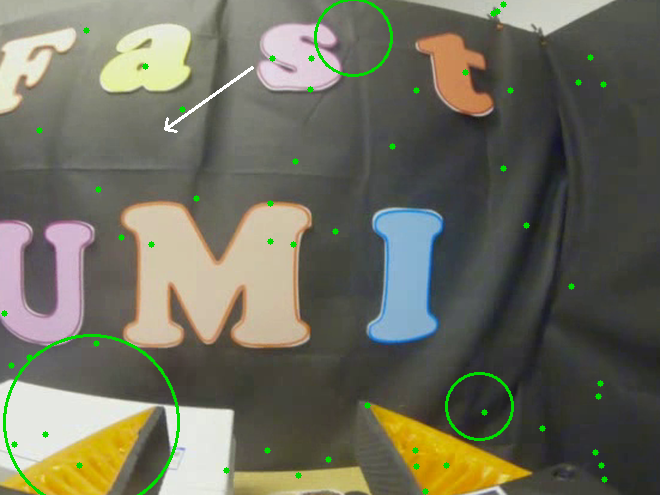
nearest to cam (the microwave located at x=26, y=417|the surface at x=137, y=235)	The microwave located at x=26, y=417
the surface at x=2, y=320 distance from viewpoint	0.585m
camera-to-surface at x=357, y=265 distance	0.769m
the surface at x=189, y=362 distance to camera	0.692m
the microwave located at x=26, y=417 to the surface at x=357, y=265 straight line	0.666m
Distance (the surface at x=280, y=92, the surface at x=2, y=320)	0.841m
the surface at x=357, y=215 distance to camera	0.771m
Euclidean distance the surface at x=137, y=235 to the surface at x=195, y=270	0.143m
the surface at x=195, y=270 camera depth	0.702m
